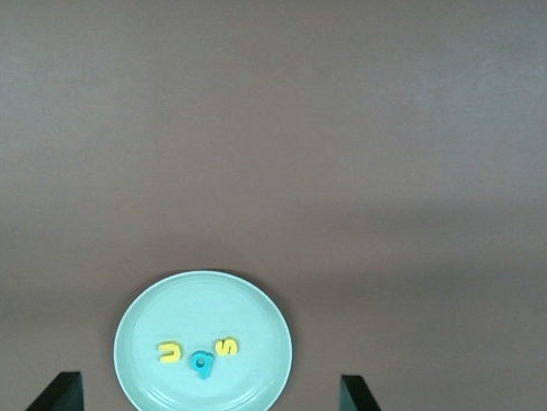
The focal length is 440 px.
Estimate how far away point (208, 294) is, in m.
0.491
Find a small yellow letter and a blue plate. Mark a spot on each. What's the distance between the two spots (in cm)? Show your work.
Small yellow letter: pixel (227, 347), depth ≈ 49.7 cm
Blue plate: pixel (202, 347), depth ≈ 50.4 cm
Offset across the image ≈ 2.9 cm
Depth offset = 50.4 - 49.7 = 0.7 cm
Total distance = √(offset across the image² + depth offset²) = √(2.9² + 0.7²) = 3.0 cm
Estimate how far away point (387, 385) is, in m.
0.524
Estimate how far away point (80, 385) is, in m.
0.150
